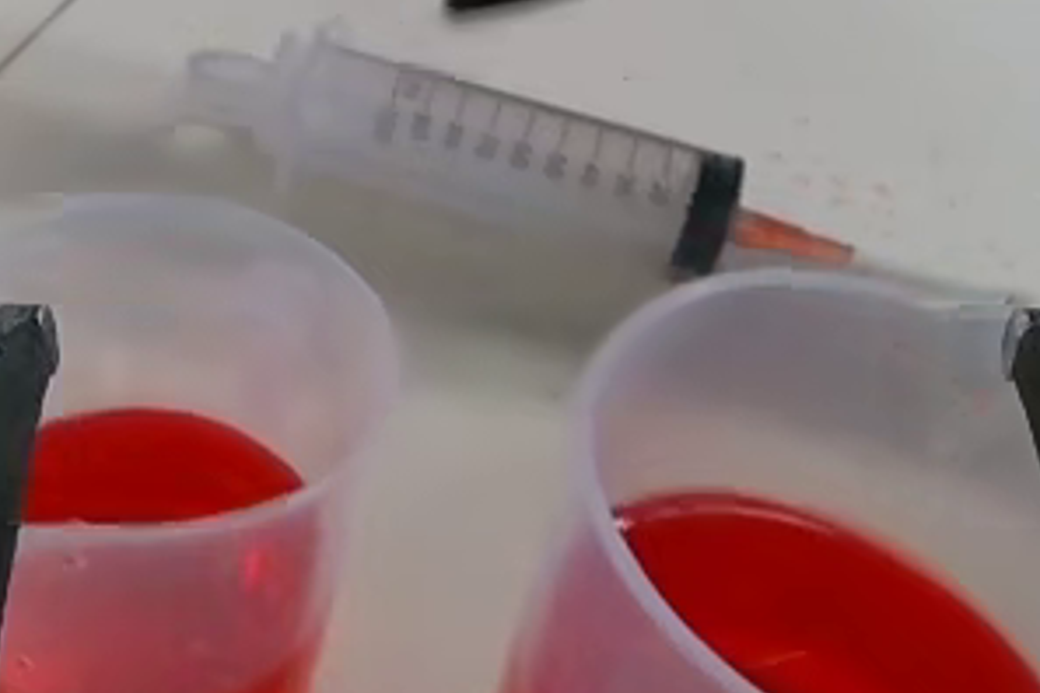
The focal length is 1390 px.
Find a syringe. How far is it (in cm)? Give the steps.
Position in the image: (341, 110)
Endpoints: (189, 80), (786, 221)
Apparent size = sqrt((786 - 189)^2 + (221 - 80)^2) = 613 px
Real size ≈ 18.1 cm
Depth = focal length * real size / apparent size = 1390 * 18.1 / 613 = 41.0 cm
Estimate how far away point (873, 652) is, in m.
0.222
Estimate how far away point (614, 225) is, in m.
0.374
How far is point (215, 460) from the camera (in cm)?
24.6
